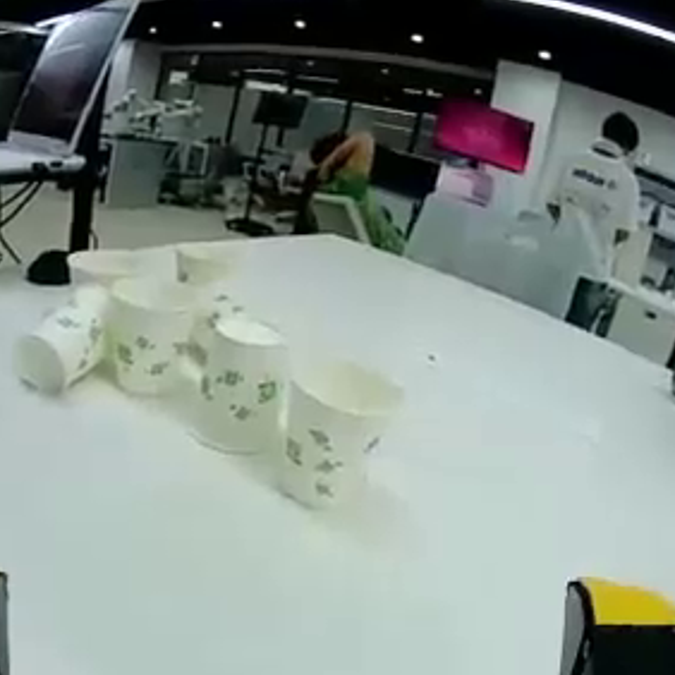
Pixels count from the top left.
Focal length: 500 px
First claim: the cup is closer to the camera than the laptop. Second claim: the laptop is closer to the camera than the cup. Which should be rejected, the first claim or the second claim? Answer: the second claim
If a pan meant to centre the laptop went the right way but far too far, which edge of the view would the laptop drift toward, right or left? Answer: right
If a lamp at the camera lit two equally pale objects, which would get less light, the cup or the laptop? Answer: the laptop
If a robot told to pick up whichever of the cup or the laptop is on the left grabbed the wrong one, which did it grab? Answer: the cup
